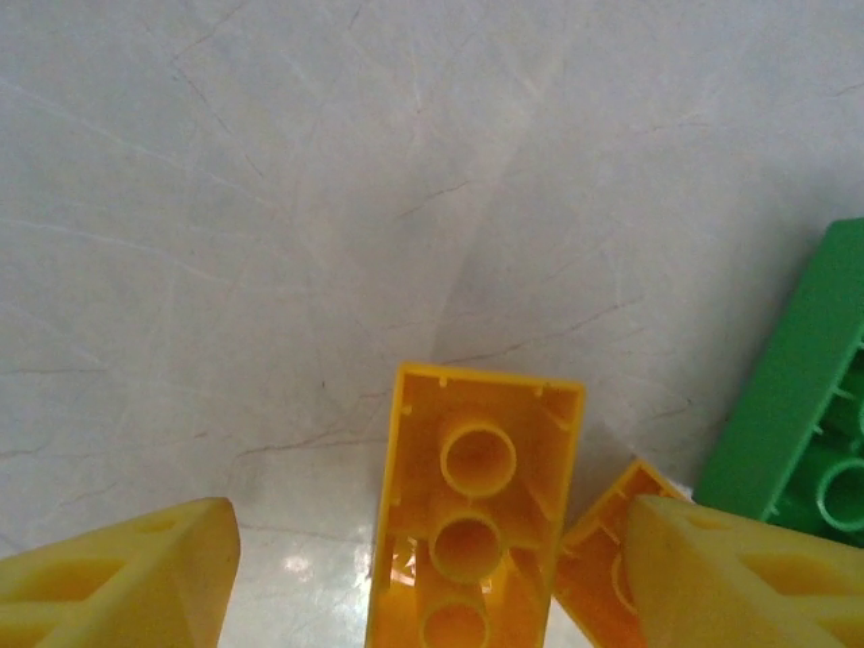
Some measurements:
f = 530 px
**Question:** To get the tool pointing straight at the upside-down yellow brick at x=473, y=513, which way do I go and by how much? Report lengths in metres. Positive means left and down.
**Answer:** -0.008, -0.004

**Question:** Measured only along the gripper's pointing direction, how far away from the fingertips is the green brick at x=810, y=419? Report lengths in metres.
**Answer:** 0.006

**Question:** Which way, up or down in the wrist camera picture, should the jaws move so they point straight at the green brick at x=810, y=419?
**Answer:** up

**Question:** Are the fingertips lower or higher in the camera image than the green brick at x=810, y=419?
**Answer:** lower

